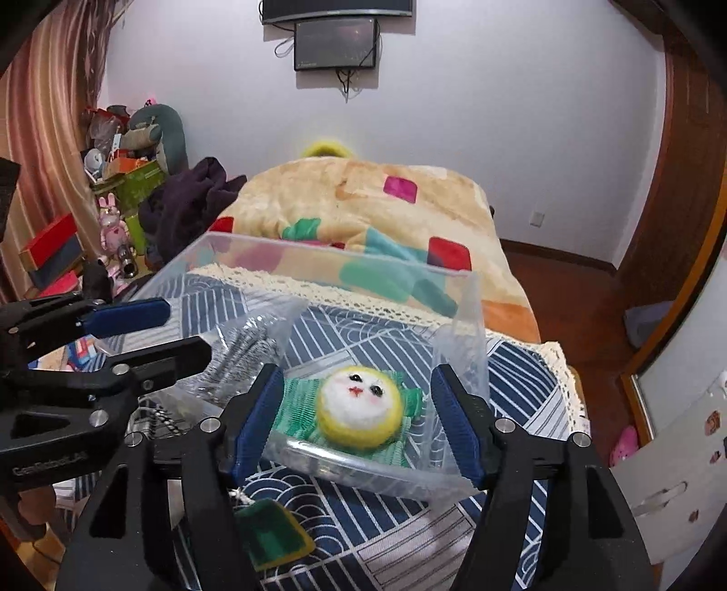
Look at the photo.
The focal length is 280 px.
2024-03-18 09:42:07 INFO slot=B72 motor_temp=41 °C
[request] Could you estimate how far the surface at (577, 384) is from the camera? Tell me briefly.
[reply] About 21.6 centimeters from the camera.
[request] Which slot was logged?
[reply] The logged slot was B72.
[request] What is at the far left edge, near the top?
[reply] A striped curtain
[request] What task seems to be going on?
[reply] The gripper seems to be putting items into a container or taking them out.
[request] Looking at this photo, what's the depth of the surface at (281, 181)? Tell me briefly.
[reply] Around 67.6 centimeters.
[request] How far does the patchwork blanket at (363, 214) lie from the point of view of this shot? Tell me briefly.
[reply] The patchwork blanket at (363, 214) sits about 55.4 centimeters away.
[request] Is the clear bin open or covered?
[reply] The clear bin is open at the top.
